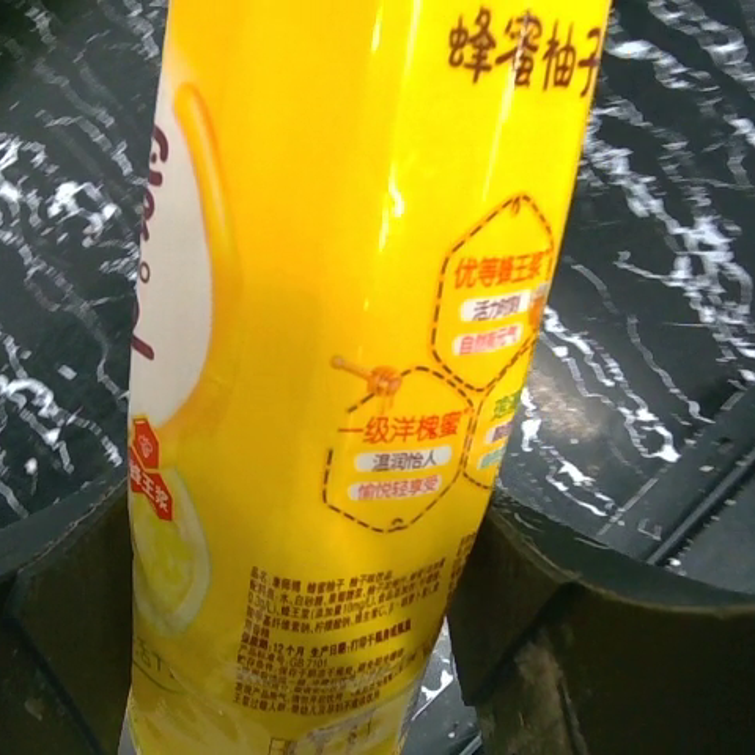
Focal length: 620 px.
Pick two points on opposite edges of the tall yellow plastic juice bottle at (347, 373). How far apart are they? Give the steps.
True size ≈ 5.3 cm
Edge pixels: (134, 350), (518, 393)
Size in pixels = √((518 − 134)² + (393 − 350)²) = 386 px
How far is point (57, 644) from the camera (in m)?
0.085
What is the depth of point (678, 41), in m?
0.461
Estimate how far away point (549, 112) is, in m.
0.067
